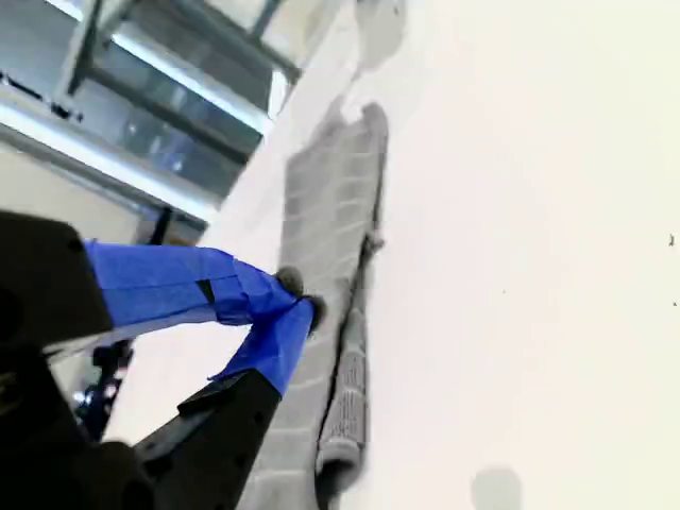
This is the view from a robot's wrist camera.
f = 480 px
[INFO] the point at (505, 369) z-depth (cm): 17.6
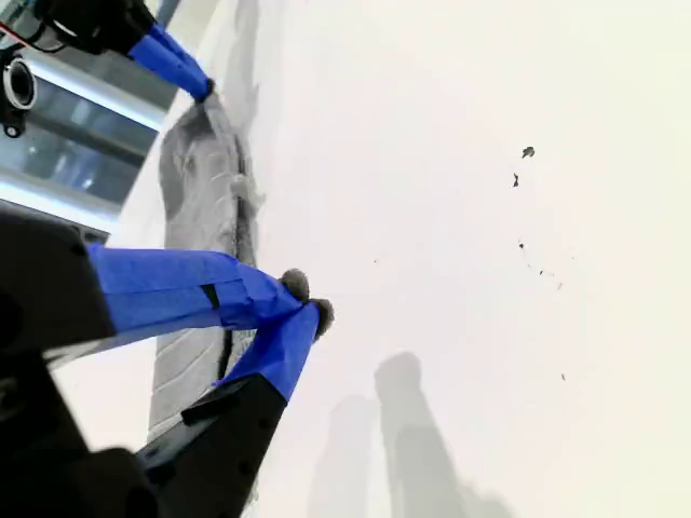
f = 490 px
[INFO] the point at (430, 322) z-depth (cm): 15.0
